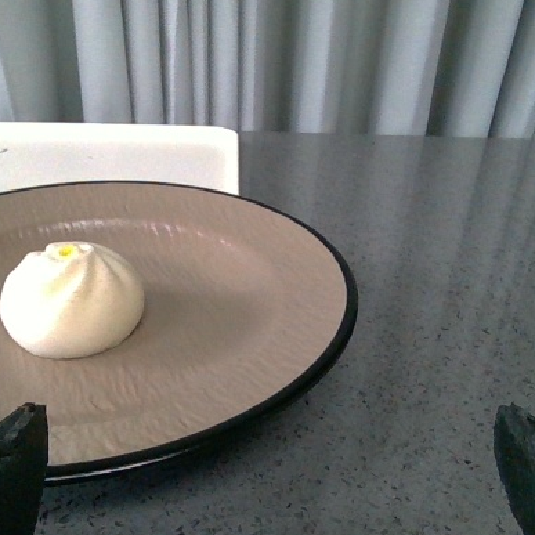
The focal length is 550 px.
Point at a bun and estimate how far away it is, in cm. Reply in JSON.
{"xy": [72, 300], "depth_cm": 21.1}
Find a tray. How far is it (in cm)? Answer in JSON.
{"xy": [8, 166], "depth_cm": 52.1}
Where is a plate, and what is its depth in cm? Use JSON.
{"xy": [228, 277], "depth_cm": 27.2}
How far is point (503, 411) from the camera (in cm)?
9.9
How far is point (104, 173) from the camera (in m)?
0.501
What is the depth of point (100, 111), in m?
0.638
